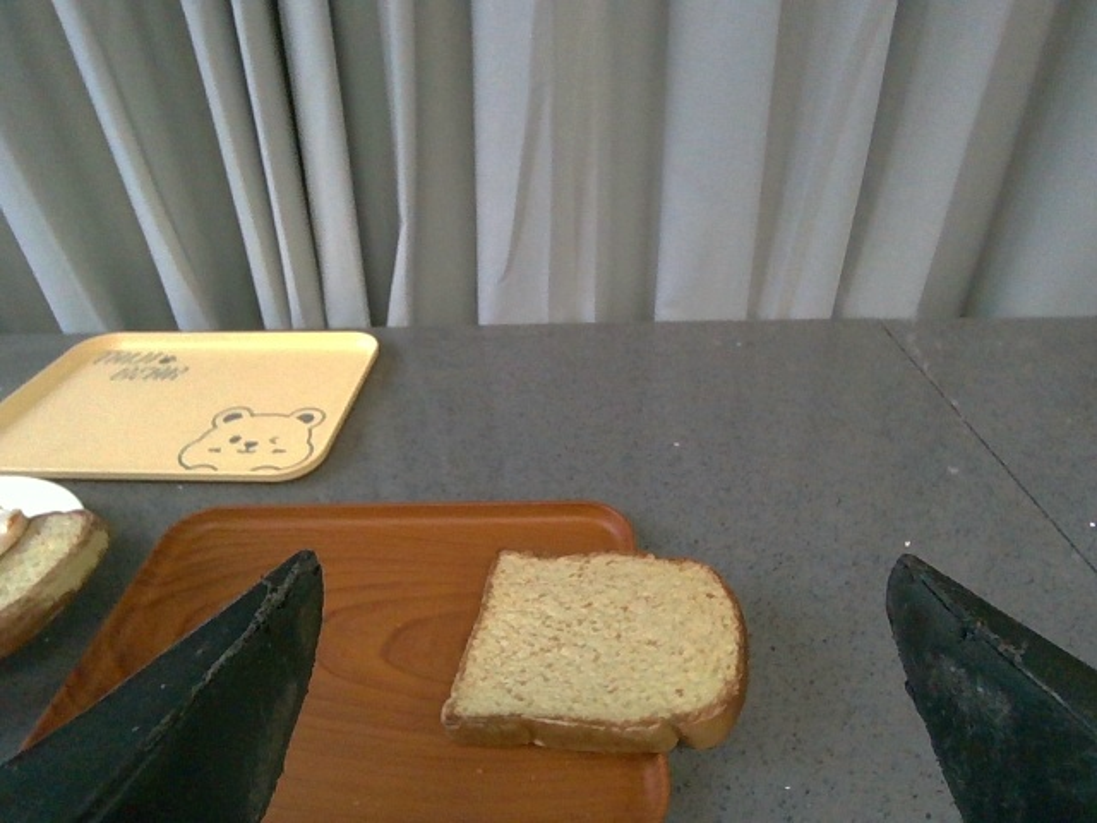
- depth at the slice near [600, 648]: 35.0 cm
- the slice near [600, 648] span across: 14.4 cm
